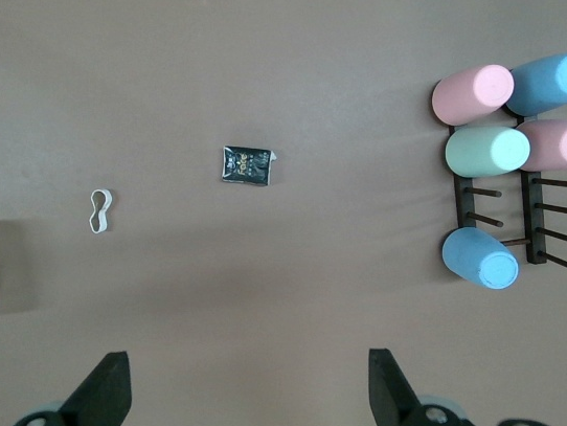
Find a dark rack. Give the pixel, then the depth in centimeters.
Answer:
[534,218], 65.8 centimeters

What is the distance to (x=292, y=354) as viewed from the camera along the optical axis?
2.280ft

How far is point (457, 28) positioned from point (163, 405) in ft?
2.605

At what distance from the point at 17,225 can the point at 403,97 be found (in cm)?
66.4

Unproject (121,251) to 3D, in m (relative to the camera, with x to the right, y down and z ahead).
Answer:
(-0.269, 0.064, 0.668)

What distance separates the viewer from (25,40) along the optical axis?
0.622 metres

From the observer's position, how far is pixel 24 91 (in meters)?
0.633

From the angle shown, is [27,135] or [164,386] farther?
[164,386]

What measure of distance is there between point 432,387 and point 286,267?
332 millimetres

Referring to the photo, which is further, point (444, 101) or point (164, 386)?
point (164, 386)

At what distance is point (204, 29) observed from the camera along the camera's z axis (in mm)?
622

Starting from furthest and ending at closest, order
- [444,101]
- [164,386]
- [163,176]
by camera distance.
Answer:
[164,386]
[163,176]
[444,101]

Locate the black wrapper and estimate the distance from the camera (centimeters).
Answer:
(249,165), 64.2 centimeters

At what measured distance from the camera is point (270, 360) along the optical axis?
0.697 m

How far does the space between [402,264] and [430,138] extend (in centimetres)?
20.9

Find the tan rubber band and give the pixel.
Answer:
(98, 210)

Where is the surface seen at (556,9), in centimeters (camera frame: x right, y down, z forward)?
(42.2, -31.5, 62.6)

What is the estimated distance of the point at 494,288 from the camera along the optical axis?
55.7cm

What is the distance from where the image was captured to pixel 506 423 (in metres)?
0.101

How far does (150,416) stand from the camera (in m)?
0.709
